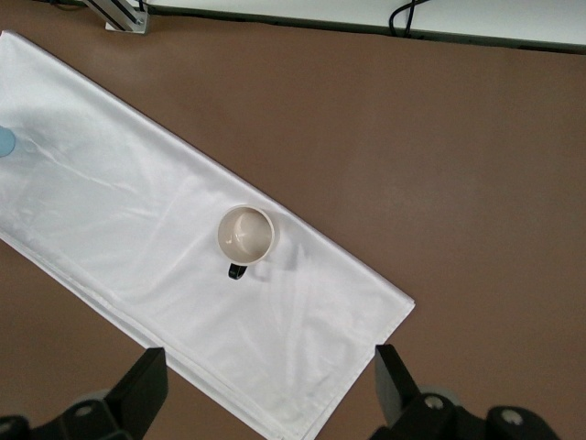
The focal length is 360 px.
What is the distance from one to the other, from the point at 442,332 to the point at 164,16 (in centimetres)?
75.8

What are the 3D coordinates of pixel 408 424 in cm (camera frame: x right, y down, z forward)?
(3.0, 5.4, 9.3)

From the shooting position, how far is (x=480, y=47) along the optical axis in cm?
58.8

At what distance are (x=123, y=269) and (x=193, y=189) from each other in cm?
20.5

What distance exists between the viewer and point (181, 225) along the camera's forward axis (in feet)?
2.139

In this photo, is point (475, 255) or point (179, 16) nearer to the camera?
point (475, 255)

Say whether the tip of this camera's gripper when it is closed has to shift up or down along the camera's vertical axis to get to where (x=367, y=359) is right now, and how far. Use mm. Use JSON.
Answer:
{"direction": "down", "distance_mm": 179}

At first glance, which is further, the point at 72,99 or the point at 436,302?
the point at 72,99

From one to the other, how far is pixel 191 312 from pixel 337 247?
0.954 ft

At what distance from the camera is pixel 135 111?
2.175ft

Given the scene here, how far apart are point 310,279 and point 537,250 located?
1.236ft

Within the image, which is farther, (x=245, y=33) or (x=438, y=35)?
(x=245, y=33)

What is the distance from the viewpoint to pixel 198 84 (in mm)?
649

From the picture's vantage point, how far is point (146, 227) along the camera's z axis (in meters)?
0.660

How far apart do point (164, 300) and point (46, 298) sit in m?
0.243

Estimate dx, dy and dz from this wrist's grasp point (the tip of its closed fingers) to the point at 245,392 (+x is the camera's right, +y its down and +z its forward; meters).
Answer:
(-0.078, 0.249, 0.471)

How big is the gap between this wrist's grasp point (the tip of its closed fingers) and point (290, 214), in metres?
0.464

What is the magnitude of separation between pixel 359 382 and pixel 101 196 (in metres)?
0.585

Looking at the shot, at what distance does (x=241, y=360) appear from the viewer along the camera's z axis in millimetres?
637

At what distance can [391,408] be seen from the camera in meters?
0.122

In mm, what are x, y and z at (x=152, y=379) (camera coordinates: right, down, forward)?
(-54, 60, 133)

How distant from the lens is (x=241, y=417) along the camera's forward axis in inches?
24.96

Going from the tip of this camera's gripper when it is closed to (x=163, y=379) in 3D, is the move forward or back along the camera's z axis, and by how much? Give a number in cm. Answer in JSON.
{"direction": "back", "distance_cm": 1.8}

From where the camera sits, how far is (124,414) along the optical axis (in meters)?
0.113

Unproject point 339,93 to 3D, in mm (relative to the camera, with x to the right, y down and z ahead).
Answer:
(77, -224, 618)
